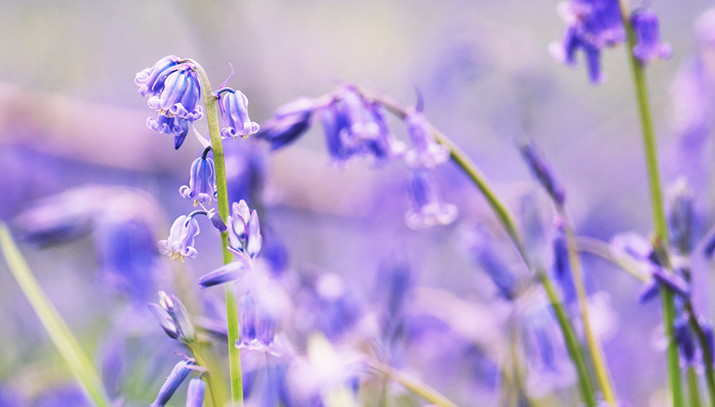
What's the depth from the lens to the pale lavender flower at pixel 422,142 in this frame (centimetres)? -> approx. 25.4cm
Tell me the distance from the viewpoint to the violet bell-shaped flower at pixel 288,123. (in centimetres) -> approx. 25.1cm
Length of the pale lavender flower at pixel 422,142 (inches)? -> approx. 0.8in
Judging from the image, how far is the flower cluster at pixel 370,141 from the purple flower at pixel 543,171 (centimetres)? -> approx. 5.6cm
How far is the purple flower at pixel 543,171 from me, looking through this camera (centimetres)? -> approx. 23.3cm
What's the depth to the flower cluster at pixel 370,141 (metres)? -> approx. 0.254m
